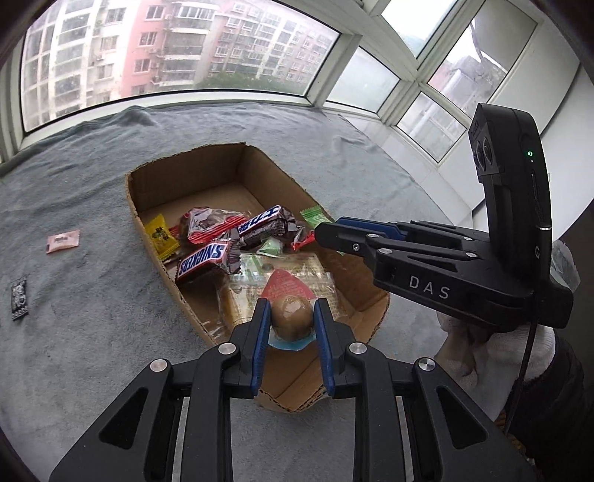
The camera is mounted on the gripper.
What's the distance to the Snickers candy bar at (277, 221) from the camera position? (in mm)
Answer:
218 millimetres
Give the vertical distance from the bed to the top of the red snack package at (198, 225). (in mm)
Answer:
60 millimetres
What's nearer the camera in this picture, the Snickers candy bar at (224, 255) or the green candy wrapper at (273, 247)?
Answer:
The Snickers candy bar
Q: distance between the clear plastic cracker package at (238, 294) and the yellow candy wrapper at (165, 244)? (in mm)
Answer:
94 millimetres
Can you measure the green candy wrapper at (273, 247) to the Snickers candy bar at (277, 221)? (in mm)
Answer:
27 millimetres
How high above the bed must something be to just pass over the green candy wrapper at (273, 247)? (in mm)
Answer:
53 millimetres
